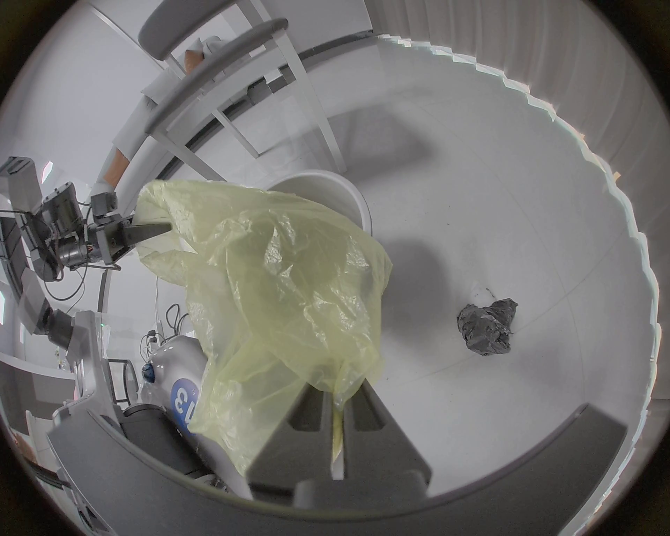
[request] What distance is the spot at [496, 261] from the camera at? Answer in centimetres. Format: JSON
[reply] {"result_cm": 32.4}
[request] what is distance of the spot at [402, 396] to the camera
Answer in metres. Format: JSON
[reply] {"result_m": 0.327}
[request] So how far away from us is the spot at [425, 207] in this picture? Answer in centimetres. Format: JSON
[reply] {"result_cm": 41.5}
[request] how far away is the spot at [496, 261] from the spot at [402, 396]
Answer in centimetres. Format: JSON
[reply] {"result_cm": 36.9}
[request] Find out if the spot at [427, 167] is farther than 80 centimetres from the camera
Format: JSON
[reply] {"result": false}
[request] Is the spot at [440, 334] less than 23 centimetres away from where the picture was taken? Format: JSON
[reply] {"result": false}
